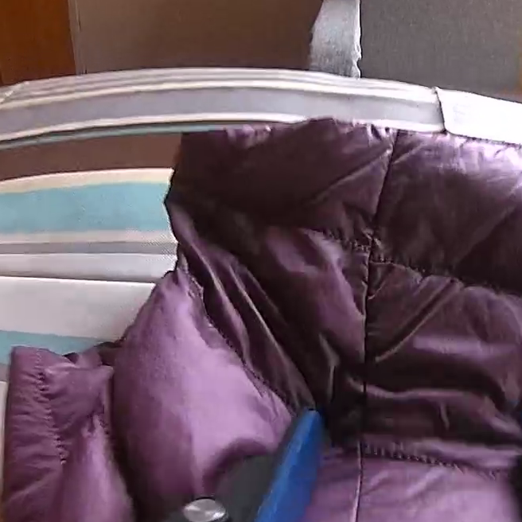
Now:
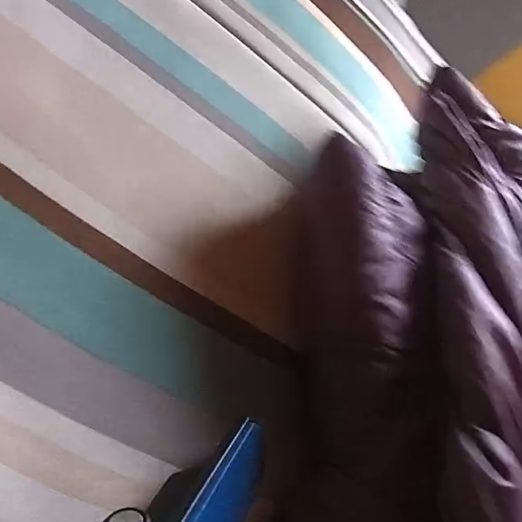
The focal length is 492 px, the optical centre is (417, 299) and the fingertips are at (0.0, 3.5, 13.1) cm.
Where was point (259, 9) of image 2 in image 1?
[57, 229]
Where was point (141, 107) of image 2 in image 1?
out of view
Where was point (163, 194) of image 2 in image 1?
out of view
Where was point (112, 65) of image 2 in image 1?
out of view
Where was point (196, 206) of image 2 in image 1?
out of view
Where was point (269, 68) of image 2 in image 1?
[61, 288]
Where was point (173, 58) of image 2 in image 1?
out of view
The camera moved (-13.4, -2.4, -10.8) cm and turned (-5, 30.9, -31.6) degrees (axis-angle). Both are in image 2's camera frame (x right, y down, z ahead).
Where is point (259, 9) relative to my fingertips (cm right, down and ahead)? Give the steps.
Match in image 1: (57, 229)
Lens distortion: too large to triangulate
Depth by eye ~ 18.9 cm
Right of the camera ~ -7.3 cm
Down from the camera ~ -13.4 cm
Offset = (right, down, depth) - fingertips = (-7.3, -13.4, 18.9) - (0.0, 3.5, 13.1) = (-7.3, -16.9, 5.8) cm
Would the fingertips close on that exact spot? no
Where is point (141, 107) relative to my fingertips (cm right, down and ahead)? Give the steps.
Match in image 1: out of view, so can't triangulate
Depth by eye ~ 11.9 cm
Right of the camera ~ -8.1 cm
Down from the camera ~ -5.6 cm
Offset = (right, down, depth) - fingertips = (-8.1, -5.6, 11.9) - (0.0, 3.5, 13.1) = (-8.1, -9.1, -1.2) cm
Would the fingertips close on that exact spot? no
